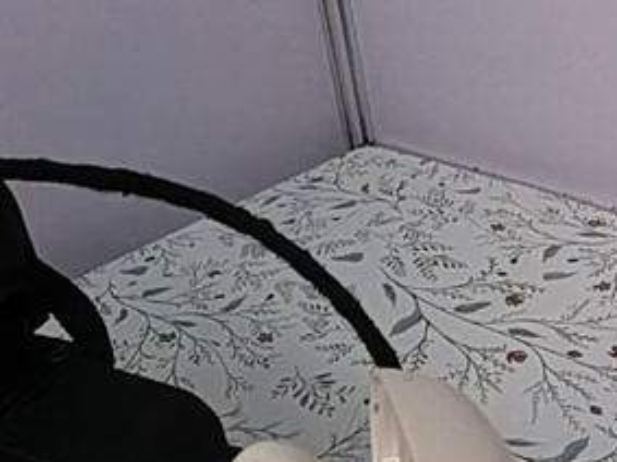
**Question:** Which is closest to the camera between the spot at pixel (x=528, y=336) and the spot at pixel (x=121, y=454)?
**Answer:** spot at pixel (x=121, y=454)

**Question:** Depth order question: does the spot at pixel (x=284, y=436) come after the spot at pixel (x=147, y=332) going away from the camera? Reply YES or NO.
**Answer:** NO.

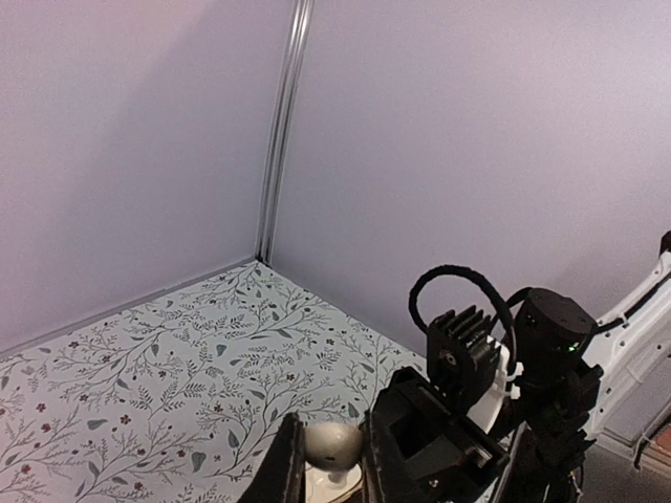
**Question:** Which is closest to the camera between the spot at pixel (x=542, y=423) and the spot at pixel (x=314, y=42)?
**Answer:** spot at pixel (x=542, y=423)

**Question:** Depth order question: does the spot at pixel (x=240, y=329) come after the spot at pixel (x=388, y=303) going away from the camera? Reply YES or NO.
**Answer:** NO.

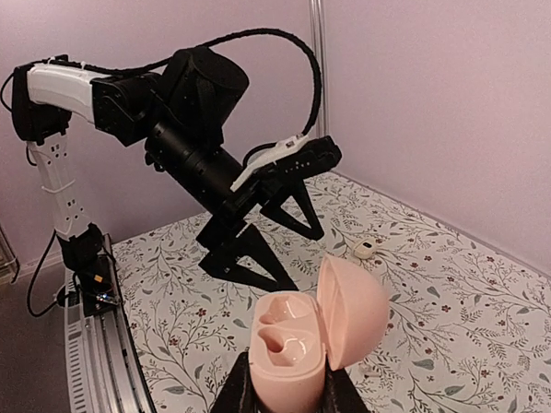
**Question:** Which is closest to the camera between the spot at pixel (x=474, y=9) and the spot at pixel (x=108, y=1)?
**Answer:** spot at pixel (x=474, y=9)

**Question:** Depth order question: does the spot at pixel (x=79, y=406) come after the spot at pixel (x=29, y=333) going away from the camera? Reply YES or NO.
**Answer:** NO.

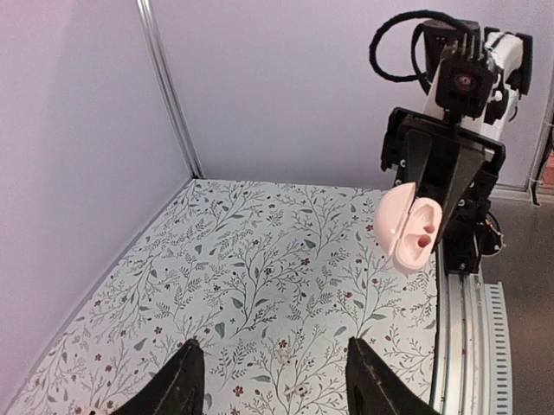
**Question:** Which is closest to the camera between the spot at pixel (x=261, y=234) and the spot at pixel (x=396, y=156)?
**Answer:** spot at pixel (x=396, y=156)

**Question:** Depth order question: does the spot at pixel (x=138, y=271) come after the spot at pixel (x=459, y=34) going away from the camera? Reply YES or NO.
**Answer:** YES.

